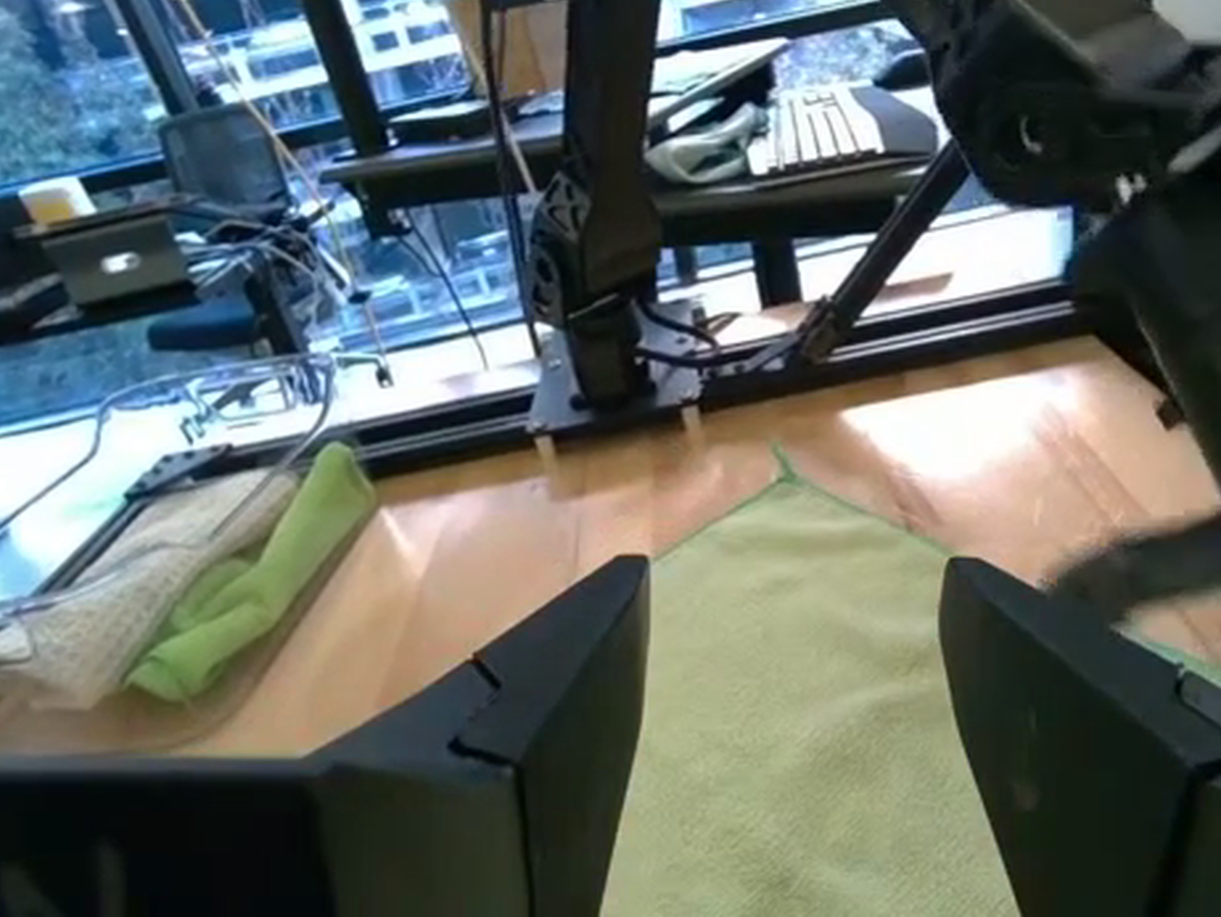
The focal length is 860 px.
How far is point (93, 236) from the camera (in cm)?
161.9
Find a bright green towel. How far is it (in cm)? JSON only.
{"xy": [233, 603], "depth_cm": 45.7}
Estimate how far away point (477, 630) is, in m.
0.46
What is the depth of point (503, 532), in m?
0.54
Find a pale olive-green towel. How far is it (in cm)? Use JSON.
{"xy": [804, 809], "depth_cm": 32.7}
